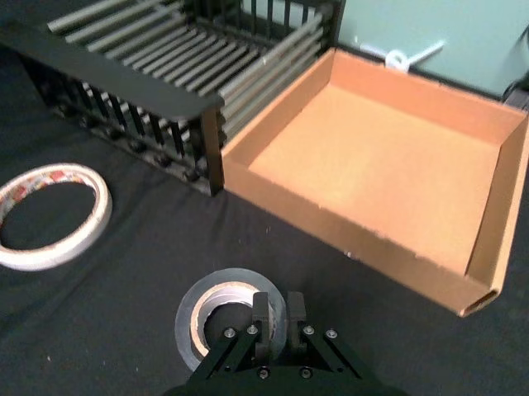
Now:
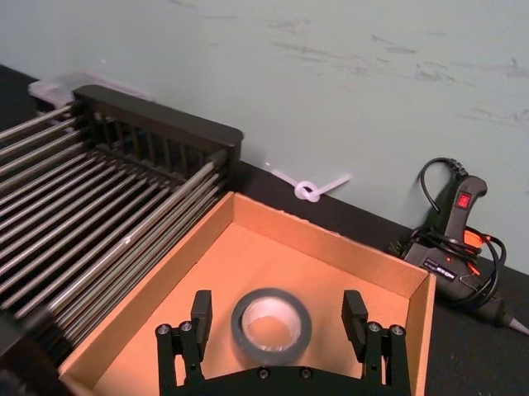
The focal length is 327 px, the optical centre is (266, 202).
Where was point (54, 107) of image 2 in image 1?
out of view
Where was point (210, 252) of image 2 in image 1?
[312, 105]
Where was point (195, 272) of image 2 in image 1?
[301, 118]
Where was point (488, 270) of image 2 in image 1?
out of view
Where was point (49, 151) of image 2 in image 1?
[162, 17]
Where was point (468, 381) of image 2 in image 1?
out of view
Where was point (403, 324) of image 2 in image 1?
[493, 164]
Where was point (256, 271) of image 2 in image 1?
[355, 119]
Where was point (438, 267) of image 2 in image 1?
out of view
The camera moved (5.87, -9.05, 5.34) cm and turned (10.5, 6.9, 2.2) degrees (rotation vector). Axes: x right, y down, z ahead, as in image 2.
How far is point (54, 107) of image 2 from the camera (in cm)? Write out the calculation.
Match in image 1: out of view, so can't triangulate
Estimated depth ≈ 44.9 cm
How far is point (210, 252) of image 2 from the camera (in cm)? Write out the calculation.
Match in image 1: (312, 105)
Lens distortion: small
Without the rotation = (312, 105) rotated by (-10.5, -6.9, -2.2) degrees = (269, 167)
Disparity in y = 167 − 252 = -85 px
Pixels from centre = 167 − 202 = -35 px
Depth = (focal length × move down − pixels from centre × move ahead) / disparity = (327 × (-9.05) − (-35) × 5.34) / (-85) = (-2959.35 − (-186.9)) / (-85) = -2772.45 / (-85) = 32.6 cm
